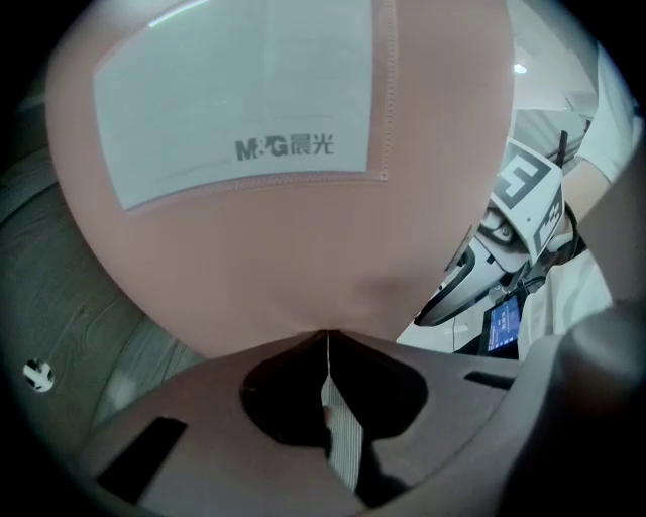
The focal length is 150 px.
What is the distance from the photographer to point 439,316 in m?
0.112

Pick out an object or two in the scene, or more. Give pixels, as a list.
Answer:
- pink stitched rectangular file case (303, 232)

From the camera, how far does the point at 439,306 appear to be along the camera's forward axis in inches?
4.45
